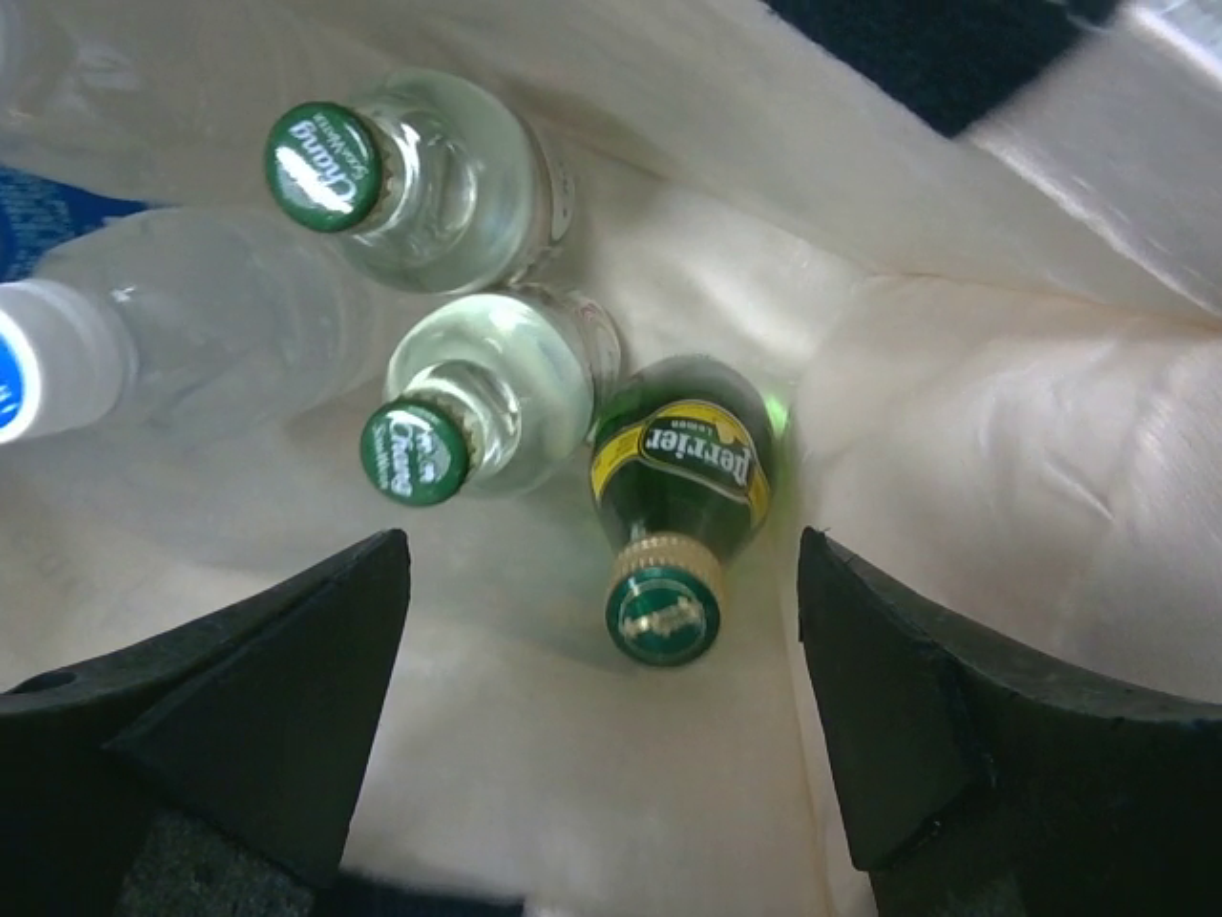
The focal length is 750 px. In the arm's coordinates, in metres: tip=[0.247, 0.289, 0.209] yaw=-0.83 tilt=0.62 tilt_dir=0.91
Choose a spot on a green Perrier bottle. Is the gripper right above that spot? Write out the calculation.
Green Perrier bottle: at (684, 440)
Spot straight below the gripper: (638, 456)
Error right in the image ≈ 0.013 m
Error up in the image ≈ 0.005 m
Image right, in the arm's axes = (cos(yaw), sin(yaw)) = (cos(-0.83), sin(-0.83)) = (0.675, -0.738)
Image up, in the arm's axes = (-sin(yaw), cos(yaw)) = (0.738, 0.675)
Move = error right · image right + error up · image up = 0.013 · (0.675, -0.738) + 0.005 · (0.738, 0.675) = (0.012, -0.006) m
Target = tip + move = (0.247, 0.289) + (0.012, -0.006) = (0.259, 0.283) m
Length of the move = √(0.012² + (-0.006)²) = 0.013 m
Lined up (within 0.02 m)? 0.013 < 0.02, so yes
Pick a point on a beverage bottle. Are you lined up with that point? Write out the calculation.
Beverage bottle: at (443, 195)
Spot straight below the gripper: (638, 456)
Error right in the image ≈ -0.051 m
Error up in the image ≈ 0.071 m
Image right, in the arm's axes = (cos(yaw), sin(yaw)) = (cos(-0.83), sin(-0.83)) = (0.675, -0.738)
Image up, in the arm's axes = (-sin(yaw), cos(yaw)) = (0.738, 0.675)
Move = error right · image right + error up · image up = -0.051 · (0.675, -0.738) + 0.071 · (0.738, 0.675) = (0.018, 0.086) m
Target = tip + move = (0.247, 0.289) + (0.018, 0.086) = (0.265, 0.375) m
Length of the move = √(0.018² + 0.086²) = 0.088 m
Lined up (within 0.02 m)? 0.088 ≥ 0.02, so no
